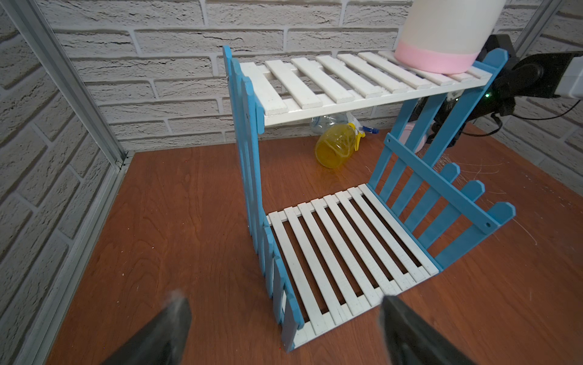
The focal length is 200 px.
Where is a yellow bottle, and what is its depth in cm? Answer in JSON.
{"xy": [337, 143], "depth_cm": 51.1}
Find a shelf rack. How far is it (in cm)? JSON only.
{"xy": [381, 80], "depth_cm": 20.2}
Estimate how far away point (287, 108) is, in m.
0.160
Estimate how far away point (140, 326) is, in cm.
29.8
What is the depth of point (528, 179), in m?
0.563
